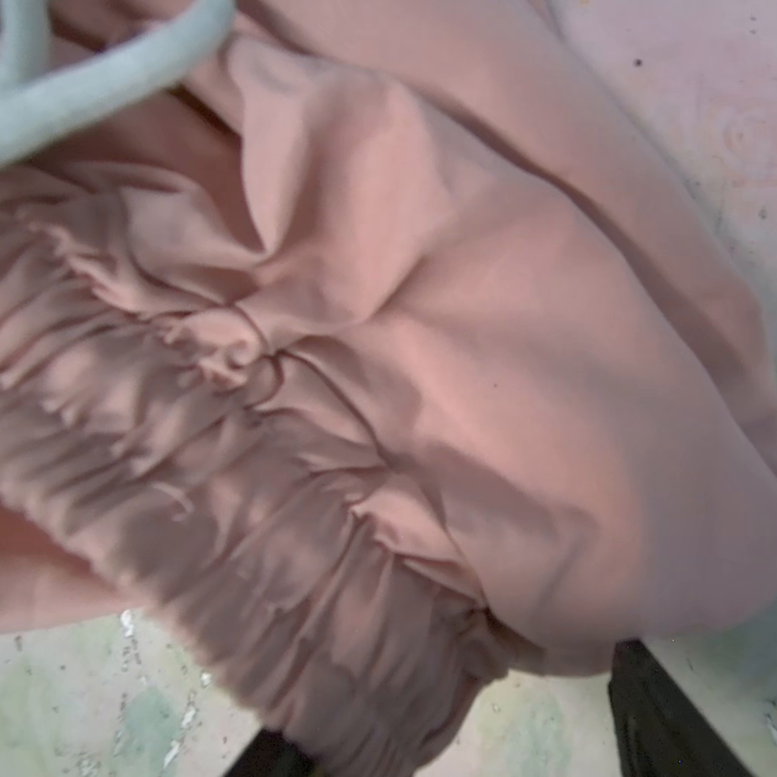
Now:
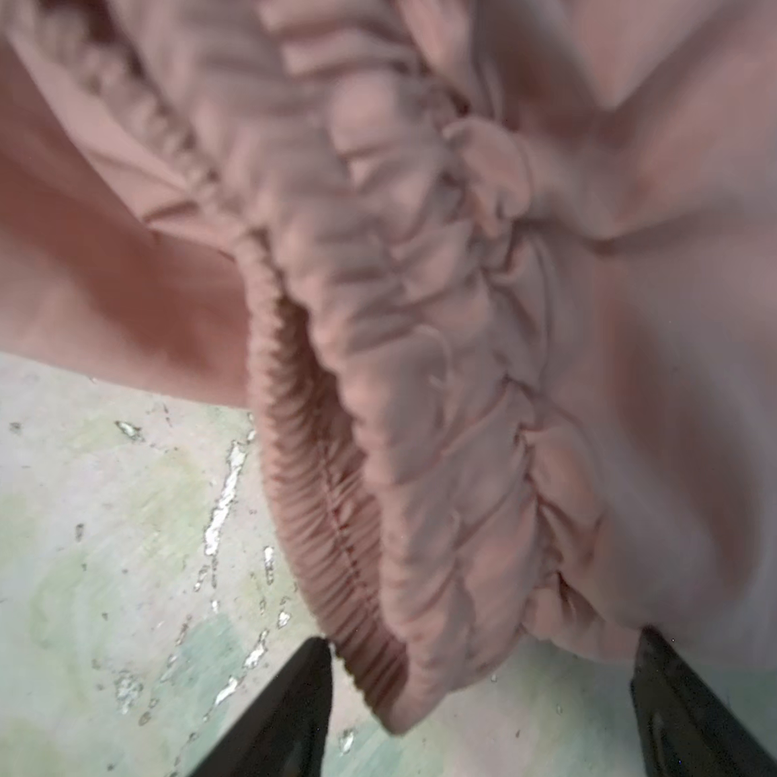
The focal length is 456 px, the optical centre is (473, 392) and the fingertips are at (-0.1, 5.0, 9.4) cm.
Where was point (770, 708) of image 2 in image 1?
[744, 661]
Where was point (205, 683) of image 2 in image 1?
[151, 750]
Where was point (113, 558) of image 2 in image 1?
[51, 659]
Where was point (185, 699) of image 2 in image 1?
[137, 767]
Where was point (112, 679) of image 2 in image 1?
[74, 762]
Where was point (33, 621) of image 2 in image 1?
[0, 726]
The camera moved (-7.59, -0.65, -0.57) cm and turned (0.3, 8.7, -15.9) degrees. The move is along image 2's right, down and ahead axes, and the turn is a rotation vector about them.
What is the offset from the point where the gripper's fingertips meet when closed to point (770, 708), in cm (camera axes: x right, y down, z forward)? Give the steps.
Match in image 1: (744, 661)
Lens distortion: small
Corrected for the turn = (744, 661) rotated by (-0.3, -8.7, 15.9) degrees = (582, 699)
Parallax in x = 582 − 770 = -188 px
Pixels from centre = 582 − 473 = 109 px
Depth = (focal length × move right − pixels from centre × move ahead) ÷ parallax = (456 × (-7.59) − 109 × (-0.57)) ÷ (-188) = (-3461.04 − (-62.13)) ÷ (-188) = -3398.91 ÷ (-188) = 18.1 cm
Right of the camera ≈ 11.8 cm
Down from the camera ≈ 11.8 cm
From the fingertips = (right, down, depth) − fingertips = (11.8, 11.8, 18.1) − (-0.1, 5.0, 9.4) = (11.9, 6.8, 8.7) cm
Is that point where the fingertips would close? no
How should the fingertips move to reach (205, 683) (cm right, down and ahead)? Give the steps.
Match in image 1: (151, 750)
Lens distortion: small
Corrected for the turn = (151, 750) rotated by (-0.3, -8.7, 15.9) degrees = (-74, 681)
Parallax in x = -74 − 205 = -279 px
Pixels from centre = -74 − 473 = -547 px
Depth = (focal length × move right − pixels from centre × move ahead) ÷ parallax = (456 × (-7.59) − (-547) × (-0.57)) ÷ (-279) = (-3461.04 − 311.79) ÷ (-279) = -3772.83 ÷ (-279) = 13.5 cm
Right of the camera ≈ -8.0 cm
Down from the camera ≈ 8.1 cm
From the fingertips = (right, down, depth) − fingertips = (-8.0, 8.1, 13.5) − (-0.1, 5.0, 9.4) = (-7.9, 3.1, 4.1) cm
Is that point where the fingertips would close? no
